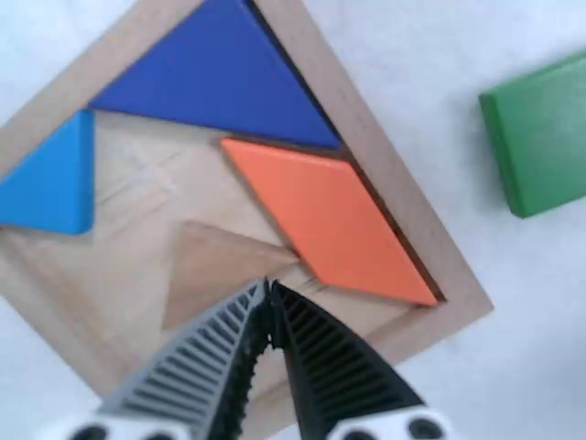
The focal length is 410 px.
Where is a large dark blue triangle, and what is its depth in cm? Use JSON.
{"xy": [211, 82], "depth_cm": 10.3}
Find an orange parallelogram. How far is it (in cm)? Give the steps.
Pixel: (330, 215)
Opposite edges: (293, 247), (368, 191)
Span in pixels = sqrt((368 - 293)^2 + (247 - 191)^2) = 94 px
True span ≈ 2.5 cm
Distance from the camera = focal length * true span / span in pixels = 410 * 2.5 / 94 = 10.9 cm
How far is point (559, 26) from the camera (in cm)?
10.2
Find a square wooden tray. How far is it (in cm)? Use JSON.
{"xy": [389, 175], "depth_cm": 10.7}
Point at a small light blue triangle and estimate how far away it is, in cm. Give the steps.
Pixel: (50, 179)
Opposite edges: (11, 171), (93, 171)
Span in pixels = 93 - 11 = 82 px
True span ≈ 2.1 cm
Distance from the camera = focal length * true span / span in pixels = 410 * 2.1 / 82 = 10.5 cm
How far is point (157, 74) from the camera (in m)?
0.10
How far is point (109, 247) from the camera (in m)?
0.12
